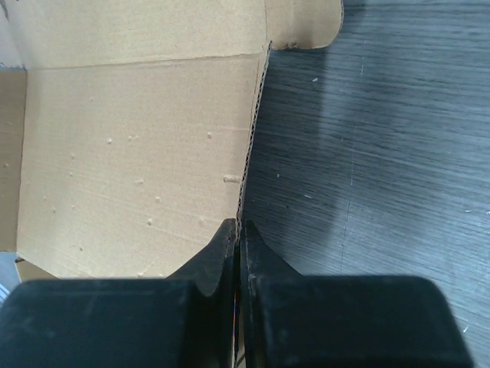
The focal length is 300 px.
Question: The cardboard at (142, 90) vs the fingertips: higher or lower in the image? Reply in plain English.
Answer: The cardboard at (142, 90) is higher in the image.

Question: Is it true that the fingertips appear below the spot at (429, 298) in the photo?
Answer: No.

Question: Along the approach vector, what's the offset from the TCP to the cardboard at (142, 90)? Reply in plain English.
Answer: In the gripper's forward direction, the gap from the tips to the cardboard at (142, 90) measures 0.098 meters.

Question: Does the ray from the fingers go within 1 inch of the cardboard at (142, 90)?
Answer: no

